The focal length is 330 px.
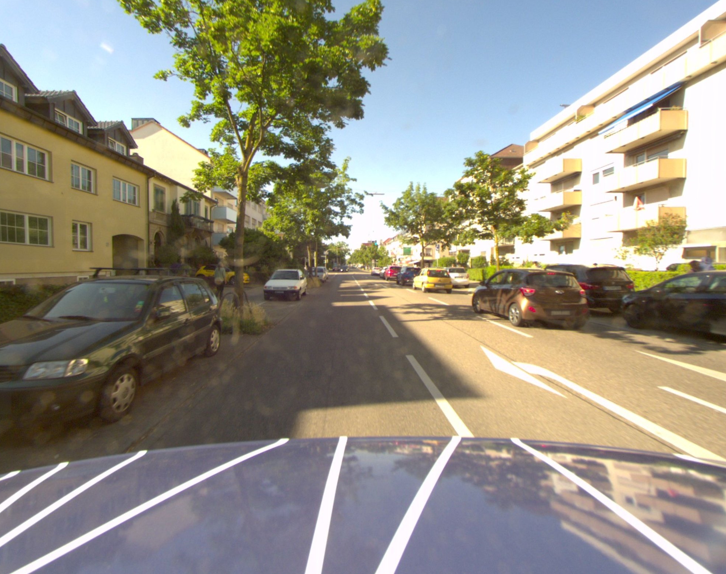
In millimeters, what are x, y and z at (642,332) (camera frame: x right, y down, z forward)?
(6741, 1071, 8632)

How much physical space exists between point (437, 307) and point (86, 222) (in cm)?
1802

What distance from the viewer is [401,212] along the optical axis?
1349 inches

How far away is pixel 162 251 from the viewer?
21.8 m

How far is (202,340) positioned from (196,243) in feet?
87.8

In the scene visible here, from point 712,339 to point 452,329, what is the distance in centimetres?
479

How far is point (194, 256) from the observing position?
26050 mm

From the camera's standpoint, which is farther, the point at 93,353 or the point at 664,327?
the point at 664,327

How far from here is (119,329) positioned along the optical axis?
3.65 meters

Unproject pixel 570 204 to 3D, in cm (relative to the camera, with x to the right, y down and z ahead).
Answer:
(1714, -690, 2866)

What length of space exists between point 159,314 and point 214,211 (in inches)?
1268

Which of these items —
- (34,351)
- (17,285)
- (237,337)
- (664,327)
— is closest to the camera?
(34,351)

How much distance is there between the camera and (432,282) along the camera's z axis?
62.0ft

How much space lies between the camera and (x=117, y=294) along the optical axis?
13.4 feet

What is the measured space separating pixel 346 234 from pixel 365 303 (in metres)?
15.0

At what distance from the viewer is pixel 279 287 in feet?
47.8

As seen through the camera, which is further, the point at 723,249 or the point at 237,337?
the point at 723,249

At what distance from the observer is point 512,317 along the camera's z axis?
8737 mm

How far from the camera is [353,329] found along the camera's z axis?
881 centimetres

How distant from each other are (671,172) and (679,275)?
1060 centimetres

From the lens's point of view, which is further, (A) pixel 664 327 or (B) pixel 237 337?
(A) pixel 664 327

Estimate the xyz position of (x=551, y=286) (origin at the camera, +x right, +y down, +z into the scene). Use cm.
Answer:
(485, -2, 904)

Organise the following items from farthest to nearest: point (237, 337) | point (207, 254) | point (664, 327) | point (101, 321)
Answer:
point (207, 254) > point (664, 327) > point (237, 337) > point (101, 321)
